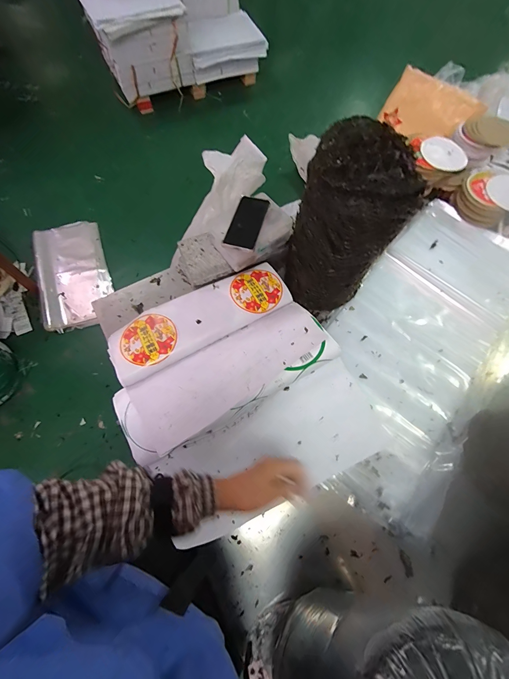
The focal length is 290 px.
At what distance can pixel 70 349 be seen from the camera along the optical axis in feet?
4.442

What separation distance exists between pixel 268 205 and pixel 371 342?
0.428 metres

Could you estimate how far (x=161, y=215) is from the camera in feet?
5.929

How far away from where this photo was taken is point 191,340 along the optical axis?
0.713 m

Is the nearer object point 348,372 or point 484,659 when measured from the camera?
point 484,659

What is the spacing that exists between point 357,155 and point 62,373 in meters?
1.403

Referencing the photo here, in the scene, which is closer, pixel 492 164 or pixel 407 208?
pixel 407 208

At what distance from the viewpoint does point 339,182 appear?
472 millimetres

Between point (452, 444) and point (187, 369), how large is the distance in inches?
24.88

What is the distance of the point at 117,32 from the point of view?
1.498 metres

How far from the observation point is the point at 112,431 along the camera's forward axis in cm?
126.3

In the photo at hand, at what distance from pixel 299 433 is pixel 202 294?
41.2 cm

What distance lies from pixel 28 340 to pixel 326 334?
1384 mm

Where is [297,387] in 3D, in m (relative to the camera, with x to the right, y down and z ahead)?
(0.101, 0.114, 0.693)

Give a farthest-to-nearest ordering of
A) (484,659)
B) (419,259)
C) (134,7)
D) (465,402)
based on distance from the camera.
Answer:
(134,7)
(419,259)
(465,402)
(484,659)

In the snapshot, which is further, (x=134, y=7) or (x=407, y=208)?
(x=134, y=7)

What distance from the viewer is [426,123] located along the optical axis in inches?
45.93

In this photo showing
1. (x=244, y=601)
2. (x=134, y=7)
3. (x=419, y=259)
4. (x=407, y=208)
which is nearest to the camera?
(x=407, y=208)

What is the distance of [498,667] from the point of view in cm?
25.1

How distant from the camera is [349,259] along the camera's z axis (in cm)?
58.5

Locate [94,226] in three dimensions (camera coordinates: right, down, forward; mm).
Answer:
(-854, -600, 1559)

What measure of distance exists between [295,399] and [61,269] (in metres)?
1.398

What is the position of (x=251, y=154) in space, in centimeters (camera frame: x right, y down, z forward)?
(-1.0, -59.3, 93.8)
